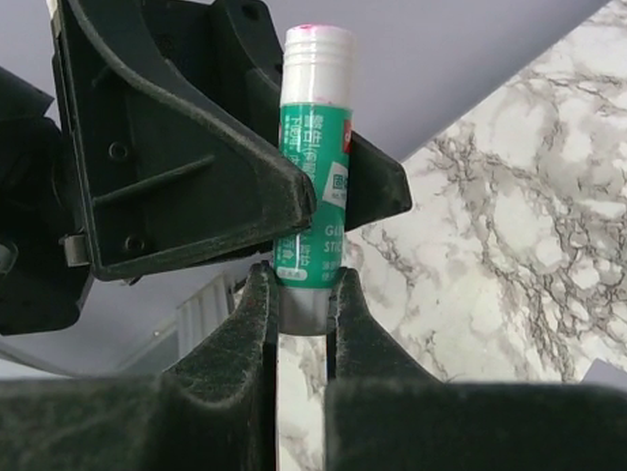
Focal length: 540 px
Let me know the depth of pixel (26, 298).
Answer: It's roughly 28.4 cm from the lens.
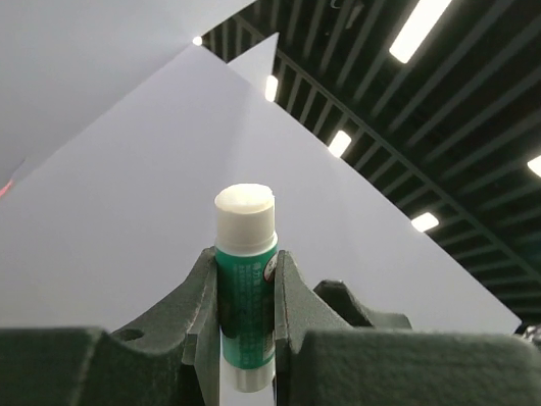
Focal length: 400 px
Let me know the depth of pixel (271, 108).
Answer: It's roughly 94.2 cm from the lens.
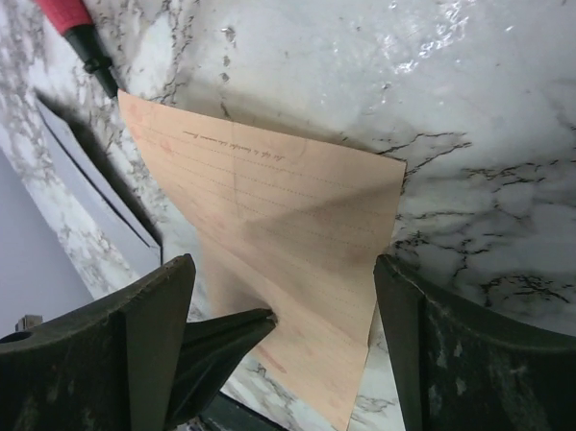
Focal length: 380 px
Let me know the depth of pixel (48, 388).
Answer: It's roughly 6.5 cm from the lens.
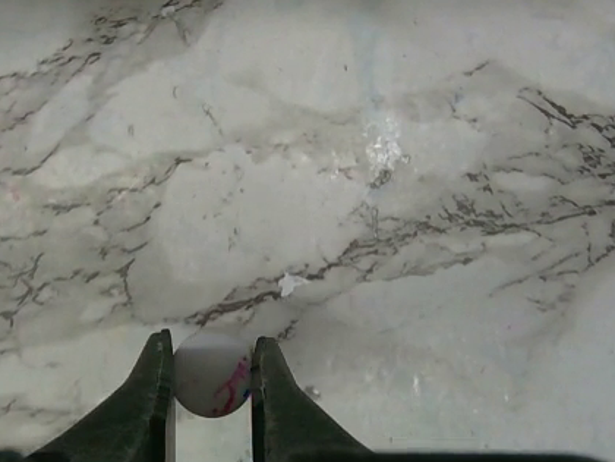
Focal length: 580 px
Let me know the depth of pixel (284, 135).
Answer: It's roughly 18.4 cm from the lens.
